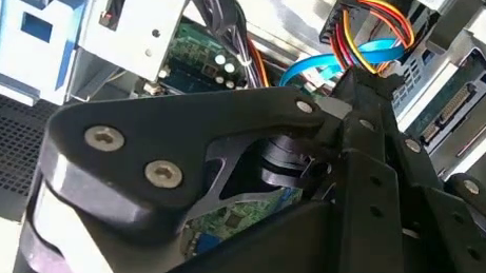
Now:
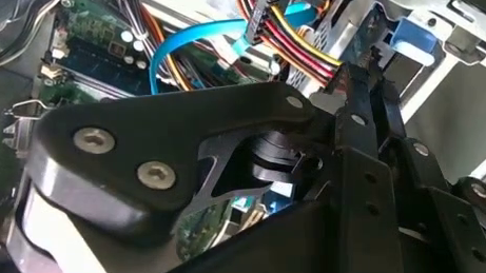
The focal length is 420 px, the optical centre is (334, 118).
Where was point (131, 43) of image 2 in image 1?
[222, 65]
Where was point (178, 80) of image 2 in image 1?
hidden
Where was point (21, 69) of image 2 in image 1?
[121, 84]
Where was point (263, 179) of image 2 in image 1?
moved
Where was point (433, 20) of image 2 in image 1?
out of view
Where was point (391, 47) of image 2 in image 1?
out of view
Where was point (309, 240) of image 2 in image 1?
on the gripper
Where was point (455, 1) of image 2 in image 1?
out of view
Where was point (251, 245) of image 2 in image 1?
on the gripper
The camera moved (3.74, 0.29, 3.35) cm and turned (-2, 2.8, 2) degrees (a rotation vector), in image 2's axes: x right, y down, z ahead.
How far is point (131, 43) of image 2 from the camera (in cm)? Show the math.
Same point in image 1: (222, 65)
Lens distortion: small
Without the rotation = (222, 65) rotated by (2, -2.8, -2) degrees = (197, 54)
Shift in x = 197 - 131 = 66 px
Pixels from centre = 197 - 334 = -137 px
Depth = (focal length * move right - pixels from centre * move ahead) / shift = (420 * 3.74 - (-137) * 3.35) / 66 = (1570.8 - (-458.95)) / 66 = 2029.75 / 66 = 30.8 cm
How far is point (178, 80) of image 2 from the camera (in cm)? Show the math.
Same point in image 1: hidden, so can't triangulate
Estimated depth ≈ 26.4 cm
